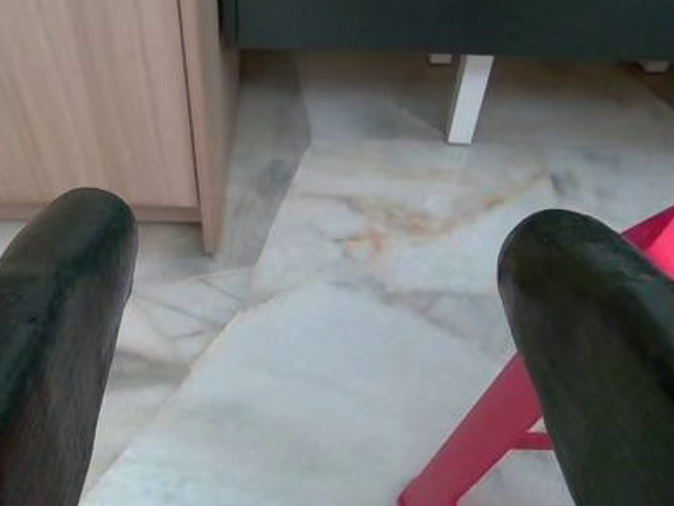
What distance is pixel (373, 503) from the camera at?
Options: 17.6 inches | 7.5 inches | 11.5 inches | 27.1 inches
=> 27.1 inches
Depth estimate for pixel (391, 218), please.
Options: 128.4 inches | 20.8 inches | 38.1 inches | 70.0 inches
=> 38.1 inches
What's the z-distance of pixel (23, 119) from the camera?
Options: 28.0 inches | 43.7 inches
=> 28.0 inches
Pixel (664, 310) — depth?
Options: 4.3 inches | 3.0 inches
=> 3.0 inches
I want the one farther from the camera, pixel (506, 419) or pixel (393, 340).
Options: pixel (393, 340) | pixel (506, 419)
=> pixel (393, 340)
Pixel (506, 419) and pixel (664, 310): distance?
Options: 8.2 inches | 16.2 inches
=> 16.2 inches
distance from pixel (391, 218) to pixel (23, 119)?
Options: 11.4 inches | 20.1 inches
=> 20.1 inches
